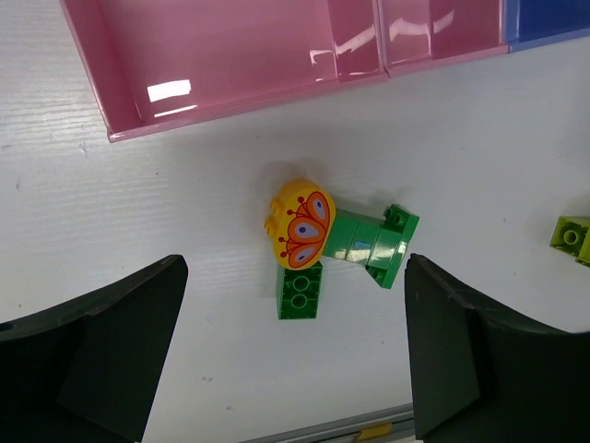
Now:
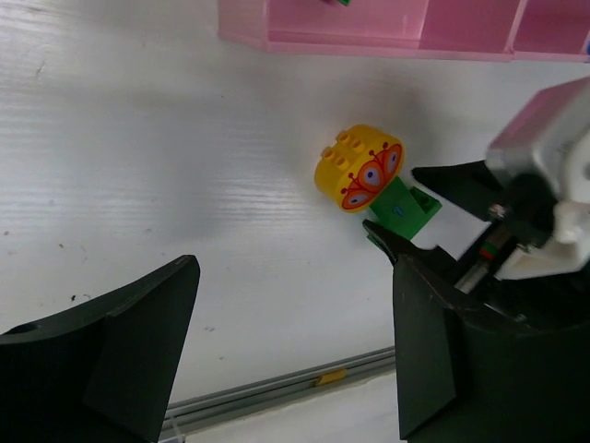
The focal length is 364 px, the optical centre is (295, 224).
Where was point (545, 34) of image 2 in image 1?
[467, 35]
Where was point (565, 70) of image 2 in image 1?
[563, 54]
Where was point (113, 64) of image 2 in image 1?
[65, 169]
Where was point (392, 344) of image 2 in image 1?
hidden
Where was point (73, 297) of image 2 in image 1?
hidden
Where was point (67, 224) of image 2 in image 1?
[60, 294]
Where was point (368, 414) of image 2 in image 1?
out of view
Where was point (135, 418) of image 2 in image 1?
on the gripper
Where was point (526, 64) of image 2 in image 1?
[497, 62]
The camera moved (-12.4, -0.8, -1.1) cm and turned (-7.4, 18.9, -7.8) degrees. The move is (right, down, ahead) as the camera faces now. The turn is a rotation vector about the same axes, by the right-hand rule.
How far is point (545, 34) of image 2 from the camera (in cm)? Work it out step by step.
Same point in image 1: (467, 35)
Lens distortion: small
Without the rotation = (467, 35) rotated by (7.4, -18.9, 7.8) degrees = (368, 12)
Shift in x = 368 − 545 = -177 px
Pixels from centre = 368 − 295 = 73 px
Depth = (focal length × move right − pixels from centre × move ahead) / shift = (364 × (-12.4) − 73 × (-1.1)) / (-177) = (-4513.6 − (-80.3)) / (-177) = -4433.3 / (-177) = 25.0 cm
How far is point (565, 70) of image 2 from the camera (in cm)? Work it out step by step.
Same point in image 1: (563, 54)
Lens distortion: small
Without the rotation = (563, 54) rotated by (7.4, -18.9, 7.8) degrees = (439, 55)
Shift in x = 439 − 565 = -126 px
Pixels from centre = 439 − 295 = 144 px
Depth = (focal length × move right − pixels from centre × move ahead) / shift = (364 × (-12.4) − 144 × (-1.1)) / (-126) = (-4513.6 − (-158.4)) / (-126) = -4355.2 / (-126) = 34.6 cm
